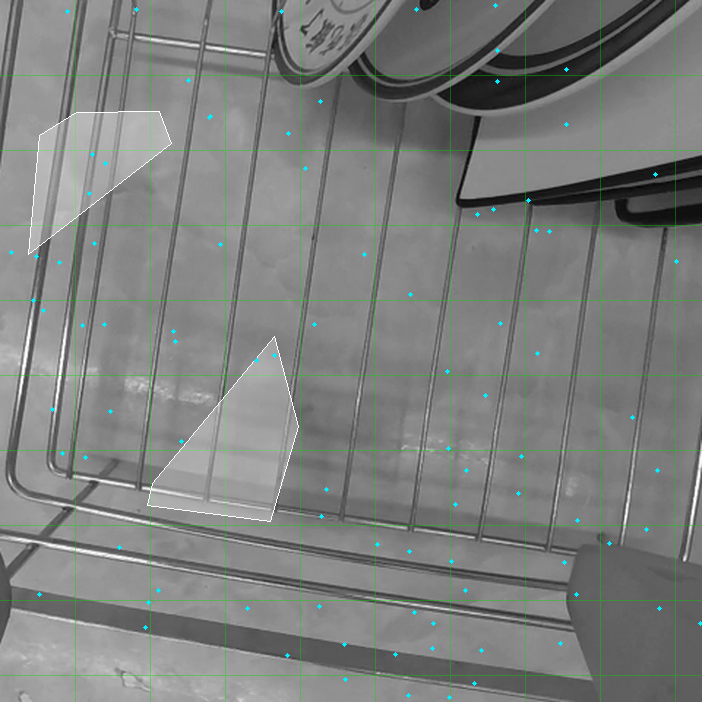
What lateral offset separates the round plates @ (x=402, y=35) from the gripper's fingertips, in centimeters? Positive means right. 5
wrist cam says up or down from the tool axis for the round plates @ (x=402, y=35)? up
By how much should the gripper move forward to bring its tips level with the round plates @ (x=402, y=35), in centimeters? 18
